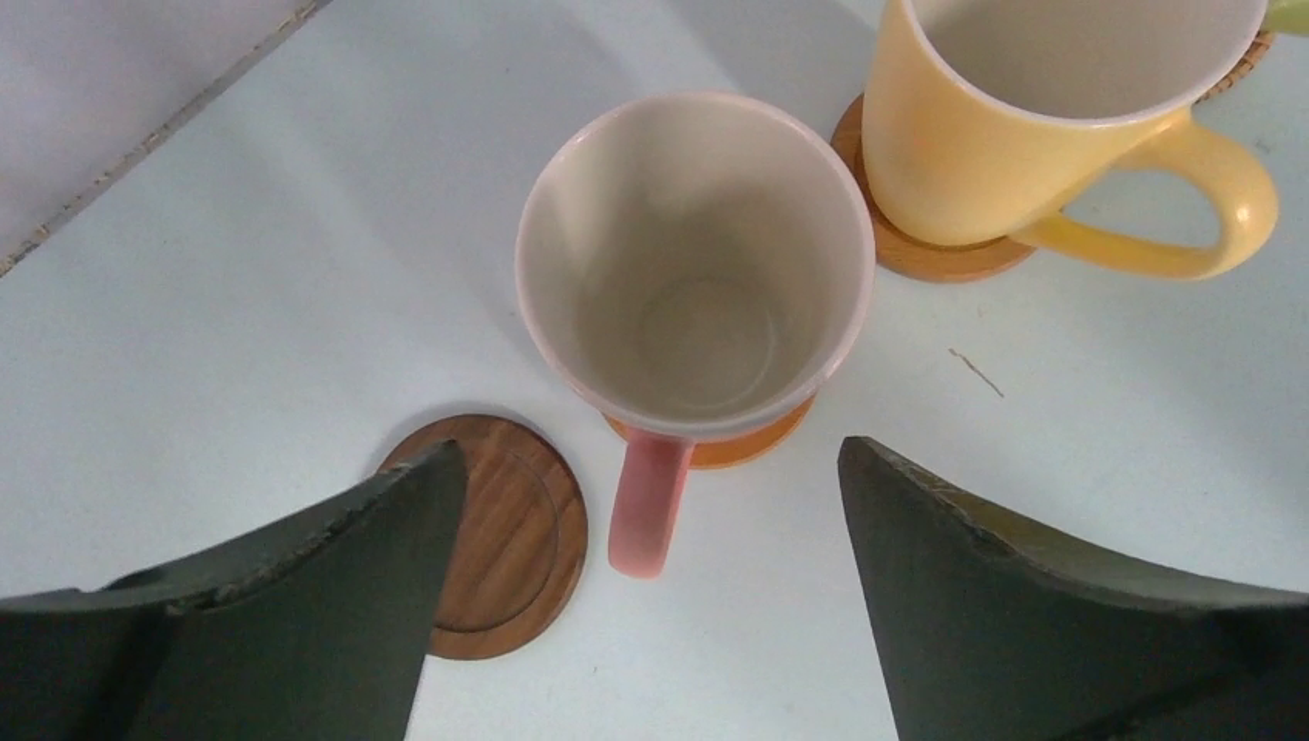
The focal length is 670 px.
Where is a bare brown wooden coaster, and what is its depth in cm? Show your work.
Position in the image: (520, 547)
Opposite edges: (464, 415), (524, 644)
Size in the image = √((524 - 464)² + (644 - 415)²) = 237 px
Actual size ≈ 8.8 cm
Depth = focal length × actual size / size in the image = 670 × 8.8 / 237 = 24.9 cm
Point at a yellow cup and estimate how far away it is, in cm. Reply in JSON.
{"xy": [1028, 93], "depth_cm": 22.6}
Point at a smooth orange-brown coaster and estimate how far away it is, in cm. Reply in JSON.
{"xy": [934, 263], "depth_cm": 24.7}
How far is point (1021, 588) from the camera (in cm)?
7.7
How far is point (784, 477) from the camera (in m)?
0.246
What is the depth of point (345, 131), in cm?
29.2
